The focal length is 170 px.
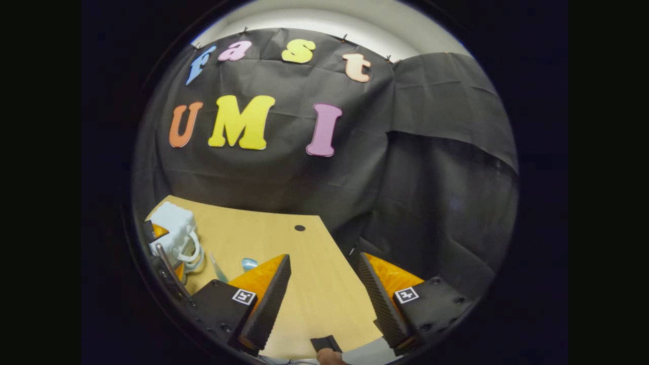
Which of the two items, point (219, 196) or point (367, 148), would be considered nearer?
point (219, 196)

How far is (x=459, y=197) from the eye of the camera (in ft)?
1.961

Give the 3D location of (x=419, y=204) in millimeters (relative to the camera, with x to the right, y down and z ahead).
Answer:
(554, 42, 820)

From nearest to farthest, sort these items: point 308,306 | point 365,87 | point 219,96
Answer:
1. point 308,306
2. point 219,96
3. point 365,87

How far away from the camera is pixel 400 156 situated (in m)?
0.934

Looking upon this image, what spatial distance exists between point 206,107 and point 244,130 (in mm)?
295

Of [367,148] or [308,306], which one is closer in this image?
[308,306]

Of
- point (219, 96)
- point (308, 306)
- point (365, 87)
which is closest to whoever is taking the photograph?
point (308, 306)

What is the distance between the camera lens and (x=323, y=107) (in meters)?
0.763

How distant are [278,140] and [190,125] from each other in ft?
1.708

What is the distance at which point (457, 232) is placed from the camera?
589 millimetres

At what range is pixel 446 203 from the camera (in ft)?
2.159

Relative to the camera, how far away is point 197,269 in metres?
0.371

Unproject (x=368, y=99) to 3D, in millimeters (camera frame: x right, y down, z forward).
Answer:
(298, -692, 839)

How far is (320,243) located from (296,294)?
12.75 inches

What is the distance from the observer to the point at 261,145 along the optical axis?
749mm

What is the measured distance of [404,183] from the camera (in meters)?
0.917

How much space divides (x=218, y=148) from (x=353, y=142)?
74.6 cm

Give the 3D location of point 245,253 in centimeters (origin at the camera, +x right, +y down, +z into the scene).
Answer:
(-27.6, 23.1, 53.2)

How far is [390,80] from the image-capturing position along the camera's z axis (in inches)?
32.97

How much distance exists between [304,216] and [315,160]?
35.7 centimetres

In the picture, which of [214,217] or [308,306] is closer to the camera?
[308,306]

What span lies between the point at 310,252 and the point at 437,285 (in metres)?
0.607
